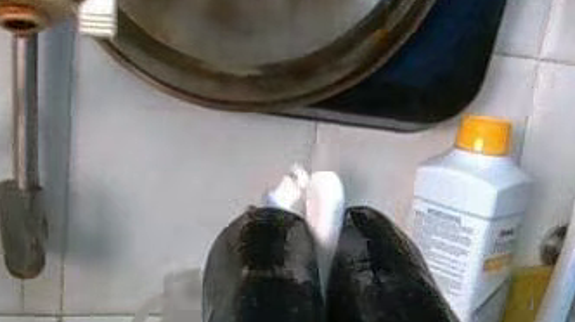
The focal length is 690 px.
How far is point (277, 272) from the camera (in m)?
0.076
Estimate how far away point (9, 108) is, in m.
0.487
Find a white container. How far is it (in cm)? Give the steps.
Pixel: (470, 191)
Opposite edges: (412, 216), (516, 240)
Apparent span = √((516 − 412)² + (240 − 216)²) = 107 px
Real span ≈ 8.2 cm
Depth = focal length × real span / apparent span = 690 × 8.2 / 107 = 52.9 cm
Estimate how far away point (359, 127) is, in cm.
57.0
